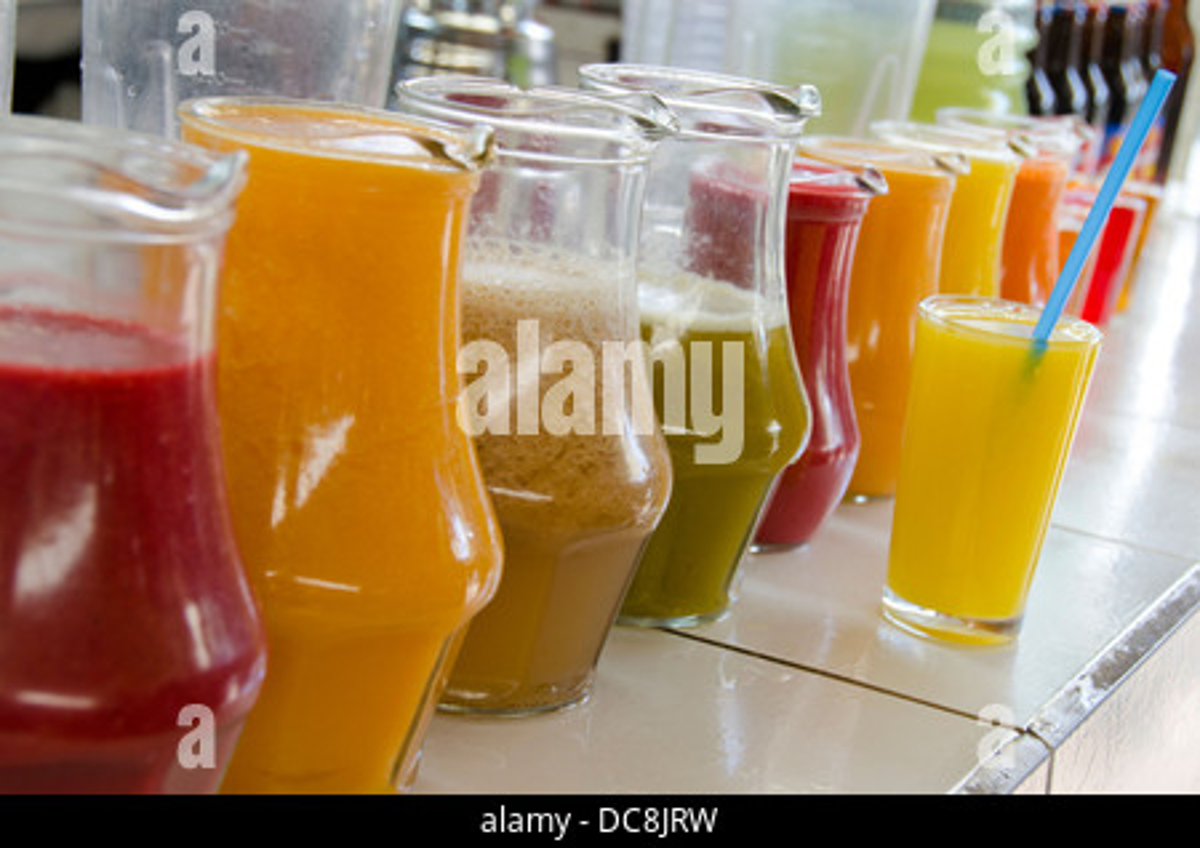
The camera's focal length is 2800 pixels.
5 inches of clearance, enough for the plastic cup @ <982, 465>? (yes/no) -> yes
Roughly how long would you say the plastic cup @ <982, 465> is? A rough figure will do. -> 6 inches
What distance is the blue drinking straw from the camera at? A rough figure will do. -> 48 inches
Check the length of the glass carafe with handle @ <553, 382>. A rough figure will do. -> 9 inches
